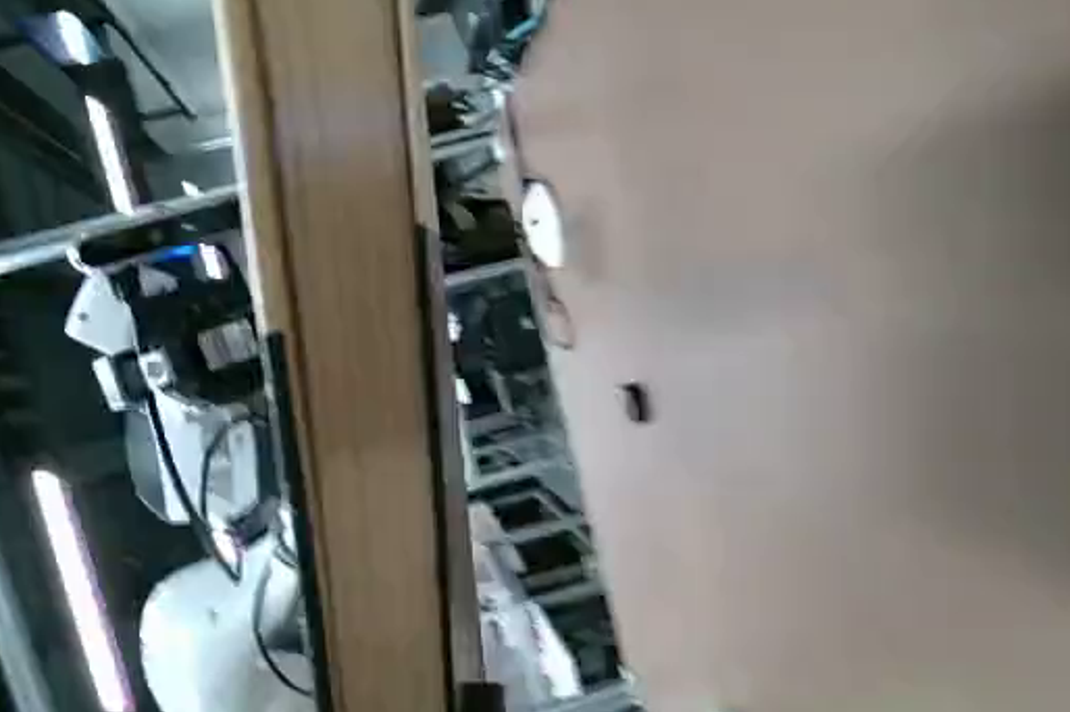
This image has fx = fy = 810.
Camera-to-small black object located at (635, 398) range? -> 109.1 cm.
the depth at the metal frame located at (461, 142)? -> It's roughly 156.8 cm from the lens.
